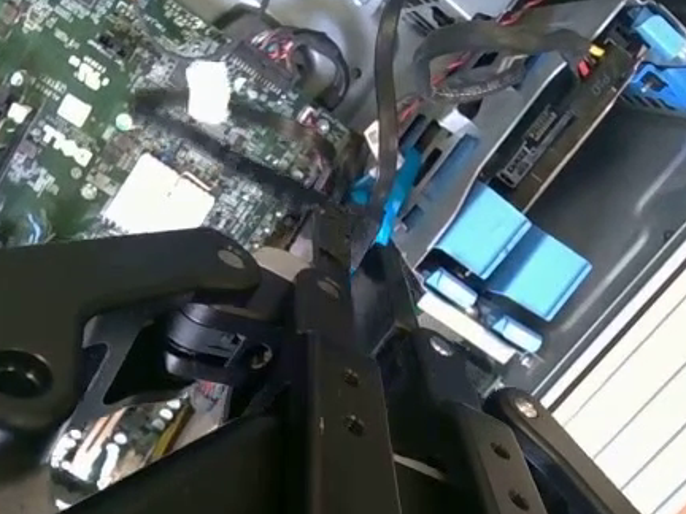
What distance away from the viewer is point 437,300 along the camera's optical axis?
225 mm

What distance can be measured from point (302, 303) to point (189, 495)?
4.7 centimetres

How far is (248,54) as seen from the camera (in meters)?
0.316

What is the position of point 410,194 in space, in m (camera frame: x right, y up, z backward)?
(0.028, 0.026, -0.267)

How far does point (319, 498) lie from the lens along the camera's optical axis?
0.221ft

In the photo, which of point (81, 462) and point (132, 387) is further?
point (81, 462)

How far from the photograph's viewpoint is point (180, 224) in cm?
33.2

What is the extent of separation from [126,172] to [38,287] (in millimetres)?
264

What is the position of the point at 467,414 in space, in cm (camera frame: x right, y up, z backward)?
(1.9, -2.5, -9.7)

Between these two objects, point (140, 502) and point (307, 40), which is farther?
point (307, 40)

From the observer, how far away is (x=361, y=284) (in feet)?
0.486

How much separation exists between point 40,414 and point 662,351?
1.473 ft

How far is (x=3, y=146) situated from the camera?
30.5 centimetres

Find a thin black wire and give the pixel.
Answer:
(385, 100)

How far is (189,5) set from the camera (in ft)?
1.047

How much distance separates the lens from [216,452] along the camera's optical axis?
0.076m

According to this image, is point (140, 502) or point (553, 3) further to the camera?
point (553, 3)

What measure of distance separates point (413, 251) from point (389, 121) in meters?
0.049
